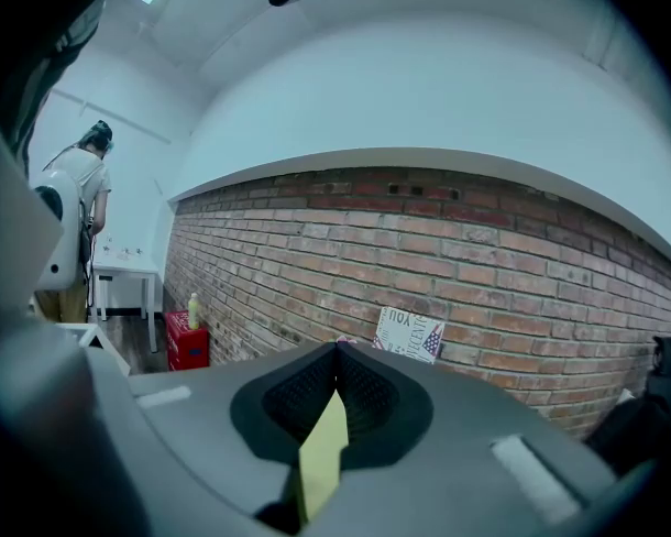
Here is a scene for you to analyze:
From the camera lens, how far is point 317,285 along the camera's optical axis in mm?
574

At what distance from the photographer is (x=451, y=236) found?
41.1 centimetres

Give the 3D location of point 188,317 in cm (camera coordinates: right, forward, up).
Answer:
(-97.4, 87.9, -33.0)

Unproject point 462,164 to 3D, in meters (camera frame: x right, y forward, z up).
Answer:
(0.344, 0.338, 0.281)

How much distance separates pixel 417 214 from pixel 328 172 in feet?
1.230

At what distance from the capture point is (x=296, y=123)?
1.696 ft

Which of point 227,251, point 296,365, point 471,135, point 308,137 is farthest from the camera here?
point 227,251

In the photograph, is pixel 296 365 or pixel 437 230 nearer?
pixel 296 365

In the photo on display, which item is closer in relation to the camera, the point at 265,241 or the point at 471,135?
the point at 471,135

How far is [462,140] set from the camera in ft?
0.945

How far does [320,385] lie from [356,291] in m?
0.433

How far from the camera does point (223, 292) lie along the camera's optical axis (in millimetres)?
812

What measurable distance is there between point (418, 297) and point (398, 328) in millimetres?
108

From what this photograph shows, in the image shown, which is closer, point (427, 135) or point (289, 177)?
point (427, 135)

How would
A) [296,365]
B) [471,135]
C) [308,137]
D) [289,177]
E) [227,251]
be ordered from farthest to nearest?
[227,251]
[289,177]
[308,137]
[471,135]
[296,365]

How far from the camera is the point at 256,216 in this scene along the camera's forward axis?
2.439 ft

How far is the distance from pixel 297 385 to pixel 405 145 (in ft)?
1.659

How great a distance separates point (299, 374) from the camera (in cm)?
7.5

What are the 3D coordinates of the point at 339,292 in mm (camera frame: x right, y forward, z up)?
(12, 540, -77)

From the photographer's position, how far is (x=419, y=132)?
1.095 ft

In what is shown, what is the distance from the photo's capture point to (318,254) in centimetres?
58.3

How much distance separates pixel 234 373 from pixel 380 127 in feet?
1.901

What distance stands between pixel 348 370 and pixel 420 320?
0.348 metres
